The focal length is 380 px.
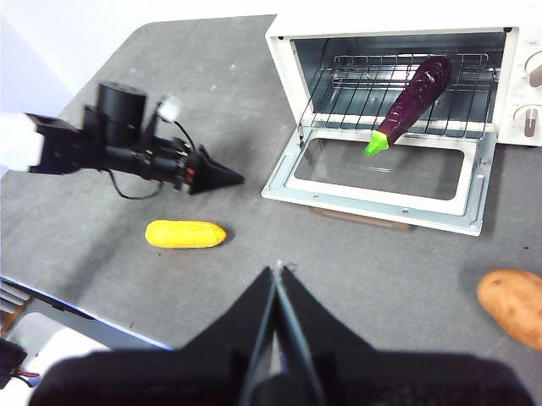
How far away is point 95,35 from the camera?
1253mm

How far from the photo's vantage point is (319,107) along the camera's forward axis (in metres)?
0.614

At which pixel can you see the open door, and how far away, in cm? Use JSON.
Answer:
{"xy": [381, 178], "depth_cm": 56.7}

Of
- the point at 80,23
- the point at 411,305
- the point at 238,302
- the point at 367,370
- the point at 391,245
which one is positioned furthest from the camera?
the point at 80,23

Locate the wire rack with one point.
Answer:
[356, 89]

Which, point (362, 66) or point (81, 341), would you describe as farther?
point (362, 66)

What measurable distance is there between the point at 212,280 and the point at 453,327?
0.317 m

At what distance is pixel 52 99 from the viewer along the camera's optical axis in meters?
1.593

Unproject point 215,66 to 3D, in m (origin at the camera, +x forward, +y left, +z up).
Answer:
(0.870, 0.142, 0.309)

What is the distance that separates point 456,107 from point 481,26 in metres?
0.176

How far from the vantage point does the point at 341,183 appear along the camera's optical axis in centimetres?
58.2

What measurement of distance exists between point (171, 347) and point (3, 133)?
1.080 ft

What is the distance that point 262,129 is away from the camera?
704mm

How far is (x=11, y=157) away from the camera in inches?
17.34

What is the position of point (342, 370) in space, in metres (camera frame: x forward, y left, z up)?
(0.056, -0.009, -0.024)

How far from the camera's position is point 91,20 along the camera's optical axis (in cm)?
120.4

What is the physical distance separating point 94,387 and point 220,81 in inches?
32.82

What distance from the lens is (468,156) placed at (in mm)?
496

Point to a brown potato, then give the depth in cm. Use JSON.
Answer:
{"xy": [514, 305], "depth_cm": 37.1}

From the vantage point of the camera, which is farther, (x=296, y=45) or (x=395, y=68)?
(x=395, y=68)
